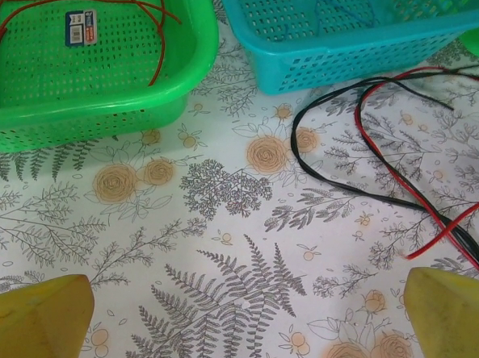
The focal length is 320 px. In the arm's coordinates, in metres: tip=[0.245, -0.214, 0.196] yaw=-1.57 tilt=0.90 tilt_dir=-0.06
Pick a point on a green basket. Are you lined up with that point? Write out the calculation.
Green basket: pixel (44, 114)
Where the gripper would land if lowered straight down: (229, 309)
Offset right in the picture: about -0.129 m
Offset up in the picture: about 0.117 m
Picture right, in the arm's axes = (cos(yaw), sin(yaw)) = (cos(-1.57), sin(-1.57)) = (0.001, -1.000)
Picture up, in the arm's axes = (-sin(yaw), cos(yaw)) = (1.000, 0.001)
Move = offset right * picture right + offset up * picture up = -0.129 * (0.001, -1.000) + 0.117 * (1.000, 0.001) = (0.117, 0.129) m
Target = tip + move = (0.245, -0.214) + (0.117, 0.129) = (0.362, -0.085) m
Length of the move = sqrt(0.117^2 + 0.129^2) = 0.174 m
Lined up (within 0.02 m)? 0.174 >= 0.02, so no
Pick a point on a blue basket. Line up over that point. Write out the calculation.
Blue basket: pixel (333, 18)
Where the gripper would land if lowered straight down: (229, 309)
Offset right in the picture: about 0.126 m
Offset up in the picture: about 0.335 m
Picture right, in the arm's axes = (cos(yaw), sin(yaw)) = (cos(-1.57), sin(-1.57)) = (0.001, -1.000)
Picture up, in the arm's axes = (-sin(yaw), cos(yaw)) = (1.000, 0.001)
Move = offset right * picture right + offset up * picture up = 0.126 * (0.001, -1.000) + 0.335 * (1.000, 0.001) = (0.335, -0.126) m
Target = tip + move = (0.245, -0.214) + (0.335, -0.126) = (0.580, -0.340) m
Length of the move = sqrt(0.335^2 + (-0.126)^2) = 0.358 m
Lined up before the move (within 0.02 m)? 0.358 >= 0.02, so no
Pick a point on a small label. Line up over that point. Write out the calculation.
Small label: pixel (80, 22)
Where the gripper would land if lowered straight down: (229, 309)
Offset right in the picture: about -0.178 m
Offset up in the picture: about 0.306 m
Picture right, in the arm's axes = (cos(yaw), sin(yaw)) = (cos(-1.57), sin(-1.57)) = (0.001, -1.000)
Picture up, in the arm's axes = (-sin(yaw), cos(yaw)) = (1.000, 0.001)
Move = offset right * picture right + offset up * picture up = -0.178 * (0.001, -1.000) + 0.306 * (1.000, 0.001) = (0.306, 0.178) m
Target = tip + move = (0.245, -0.214) + (0.306, 0.178) = (0.551, -0.036) m
Length of the move = sqrt(0.306^2 + 0.178^2) = 0.354 m
Lined up before the move (within 0.02 m)? 0.354 >= 0.02, so no
